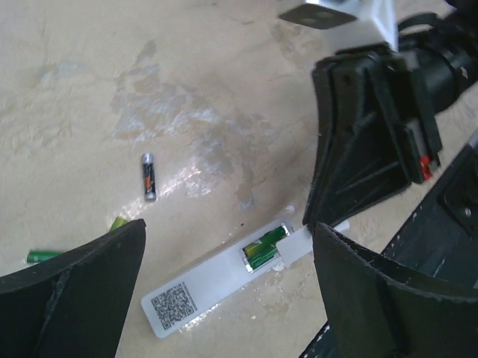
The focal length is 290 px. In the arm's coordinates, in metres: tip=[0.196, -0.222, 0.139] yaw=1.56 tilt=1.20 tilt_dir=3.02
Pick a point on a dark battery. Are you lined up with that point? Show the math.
Dark battery: pixel (146, 158)
Spot straight below the gripper: (193, 252)
Error right in the image ~ -0.048 m
Error up in the image ~ 0.080 m
Image right, in the arm's axes = (cos(yaw), sin(yaw)) = (cos(1.56), sin(1.56)) = (0.011, 1.000)
Image up, in the arm's axes = (-sin(yaw), cos(yaw)) = (-1.000, 0.011)
Move = error right * image right + error up * image up = -0.048 * (0.011, 1.000) + 0.080 * (-1.000, 0.011) = (-0.081, -0.047) m
New position = tip + move = (0.196, -0.222) + (-0.081, -0.047) = (0.115, -0.269) m
Distance to move = sqrt((-0.081)**2 + (-0.047)**2) = 0.094 m
Lined up (within 0.02 m)? 0.094 >= 0.02, so no
